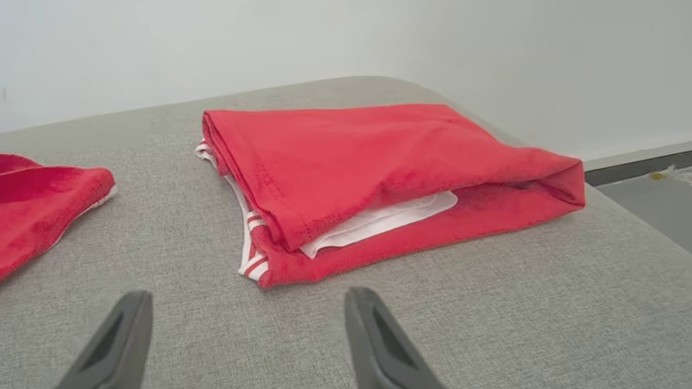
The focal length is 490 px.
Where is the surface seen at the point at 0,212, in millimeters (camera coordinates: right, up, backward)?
(-211, -8, -270)

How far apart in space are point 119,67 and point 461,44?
0.50 meters

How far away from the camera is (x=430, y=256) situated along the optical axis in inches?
11.32

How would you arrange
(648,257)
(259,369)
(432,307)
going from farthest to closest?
(648,257) → (432,307) → (259,369)

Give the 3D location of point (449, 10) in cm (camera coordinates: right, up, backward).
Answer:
(14.3, 25.8, -78.5)

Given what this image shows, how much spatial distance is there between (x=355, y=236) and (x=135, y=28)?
503mm

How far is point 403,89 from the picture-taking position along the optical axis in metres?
0.58

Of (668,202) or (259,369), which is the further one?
(668,202)

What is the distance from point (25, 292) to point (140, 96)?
0.48m

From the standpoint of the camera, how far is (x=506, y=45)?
2.776ft

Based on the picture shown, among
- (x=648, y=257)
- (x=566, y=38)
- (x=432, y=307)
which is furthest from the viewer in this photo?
(x=566, y=38)

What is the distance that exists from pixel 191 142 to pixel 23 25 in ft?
1.17

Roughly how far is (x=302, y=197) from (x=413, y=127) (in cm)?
10.6

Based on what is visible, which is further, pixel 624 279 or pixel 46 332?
pixel 624 279

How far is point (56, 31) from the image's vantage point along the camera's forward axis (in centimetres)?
59.0

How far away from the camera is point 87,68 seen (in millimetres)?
620

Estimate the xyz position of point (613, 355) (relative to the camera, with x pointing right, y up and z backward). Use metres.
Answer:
(0.129, -0.078, -0.242)

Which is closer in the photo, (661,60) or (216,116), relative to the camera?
(216,116)

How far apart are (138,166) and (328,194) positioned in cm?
16.9

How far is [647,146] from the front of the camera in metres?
1.07

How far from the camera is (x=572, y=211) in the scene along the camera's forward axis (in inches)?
12.84

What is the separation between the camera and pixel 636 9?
908 mm

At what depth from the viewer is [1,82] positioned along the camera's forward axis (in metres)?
0.58
